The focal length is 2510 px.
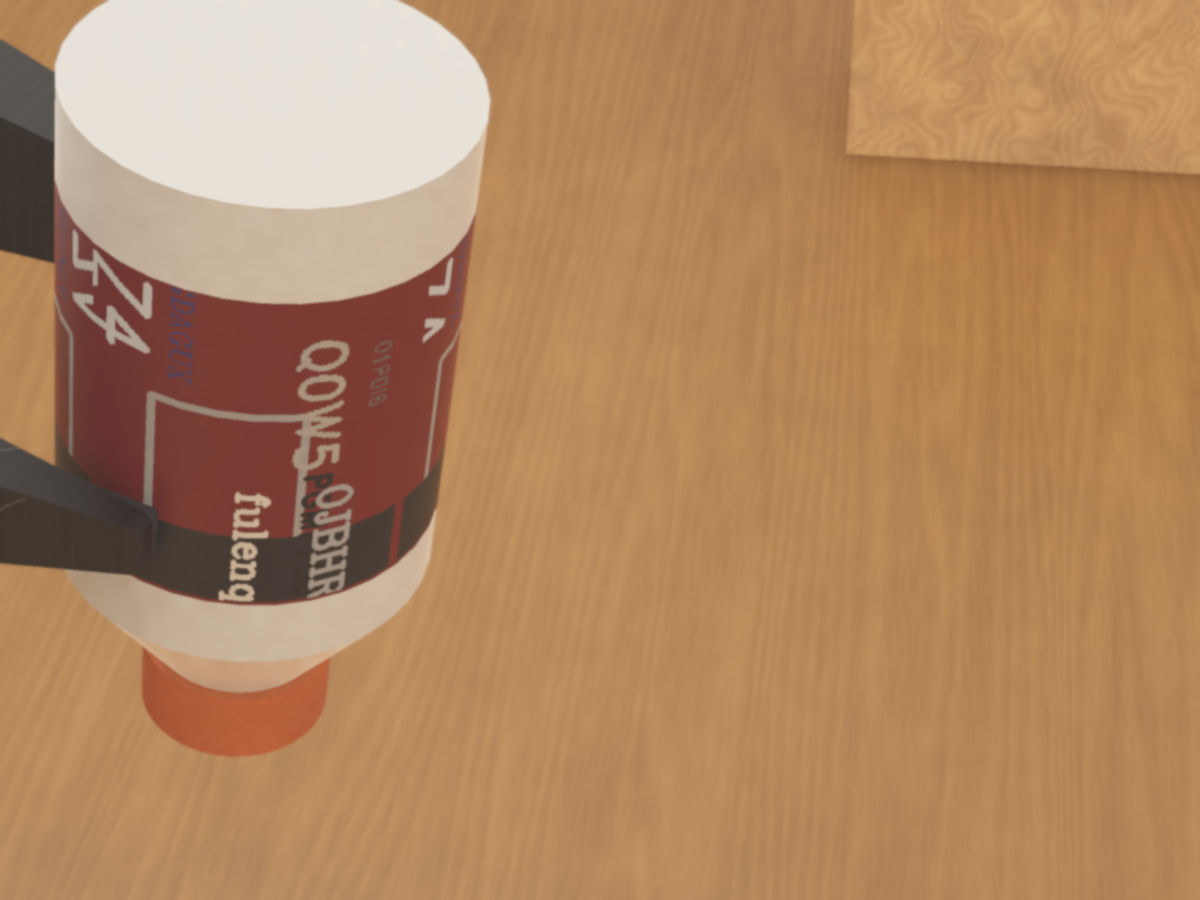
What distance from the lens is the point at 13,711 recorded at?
4.723 feet

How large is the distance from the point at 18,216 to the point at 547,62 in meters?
1.63

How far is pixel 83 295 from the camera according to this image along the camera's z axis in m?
0.34

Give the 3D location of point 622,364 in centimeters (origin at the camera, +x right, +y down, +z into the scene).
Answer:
(1.5, -5.8, 169.3)

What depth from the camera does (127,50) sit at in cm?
33.5

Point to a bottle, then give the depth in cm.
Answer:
(261, 330), 32.5 cm

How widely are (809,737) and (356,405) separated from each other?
1.10 meters

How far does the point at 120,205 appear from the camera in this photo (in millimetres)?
319

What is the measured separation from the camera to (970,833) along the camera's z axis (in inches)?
53.44

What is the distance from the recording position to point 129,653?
147.7 centimetres

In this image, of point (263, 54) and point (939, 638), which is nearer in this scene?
point (263, 54)

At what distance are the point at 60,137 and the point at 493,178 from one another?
1.56 meters

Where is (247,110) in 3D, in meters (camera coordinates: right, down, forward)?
(-0.046, -0.044, 0.328)

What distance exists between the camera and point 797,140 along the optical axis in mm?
1914

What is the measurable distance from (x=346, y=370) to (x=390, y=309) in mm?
10

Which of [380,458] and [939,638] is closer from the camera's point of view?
[380,458]

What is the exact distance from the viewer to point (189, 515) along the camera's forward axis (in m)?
0.35

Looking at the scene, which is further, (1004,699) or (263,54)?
(1004,699)
